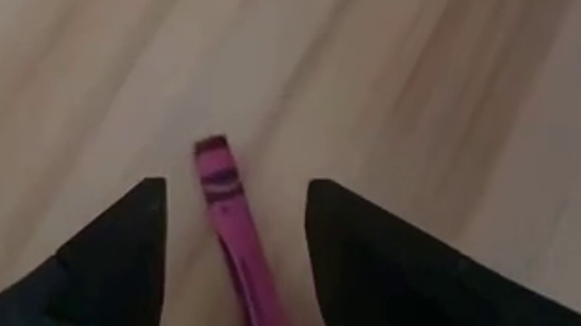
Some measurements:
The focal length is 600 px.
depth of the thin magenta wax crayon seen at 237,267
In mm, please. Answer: Roughly 132 millimetres.
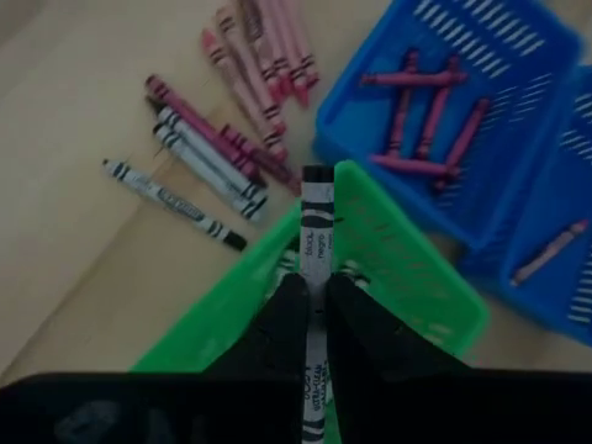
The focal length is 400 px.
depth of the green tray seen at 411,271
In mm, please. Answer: Roughly 227 millimetres.
